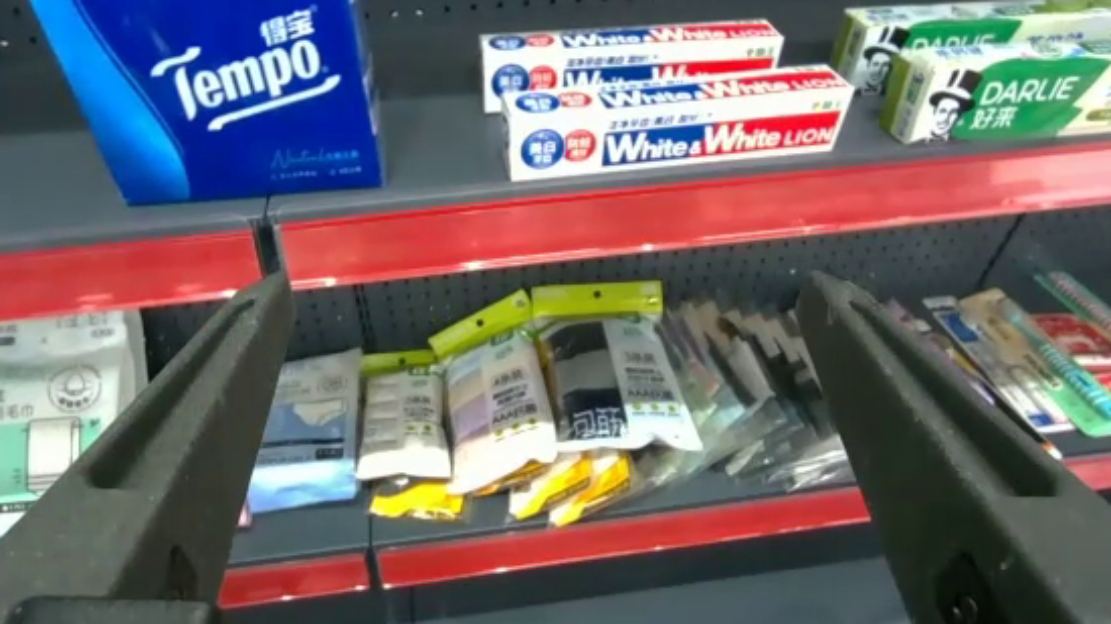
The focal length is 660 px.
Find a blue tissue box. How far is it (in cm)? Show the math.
Position in the image: (209, 67)
Opposite edges: (70, 80), (364, 60)
Size in pixels = sqrt((364 - 70)^2 + (80 - 60)^2) = 295 px
Actual size ≈ 15.9 cm
Depth = focal length * actual size / size in pixels = 660 * 15.9 / 295 = 35.6 cm
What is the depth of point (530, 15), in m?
0.60
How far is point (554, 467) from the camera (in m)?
0.67
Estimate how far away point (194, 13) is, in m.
0.34
